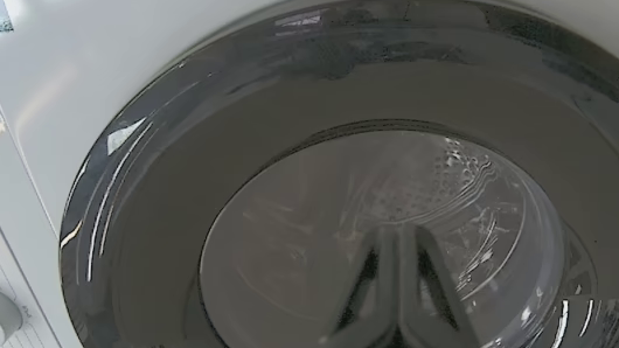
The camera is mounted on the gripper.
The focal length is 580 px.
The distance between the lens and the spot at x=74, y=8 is 40.5 centimeters.
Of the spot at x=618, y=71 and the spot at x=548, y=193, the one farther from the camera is the spot at x=548, y=193.
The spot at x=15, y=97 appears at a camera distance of 44.1 centimeters.
